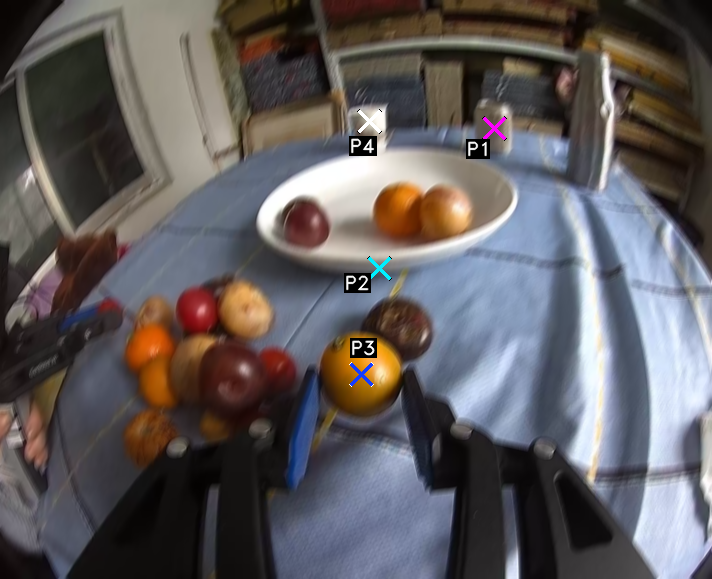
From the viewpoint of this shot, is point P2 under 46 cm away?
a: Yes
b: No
a: Yes
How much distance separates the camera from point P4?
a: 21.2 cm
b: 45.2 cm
b: 45.2 cm
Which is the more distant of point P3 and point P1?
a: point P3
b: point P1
b: point P1
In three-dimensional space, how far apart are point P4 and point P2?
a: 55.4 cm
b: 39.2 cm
b: 39.2 cm
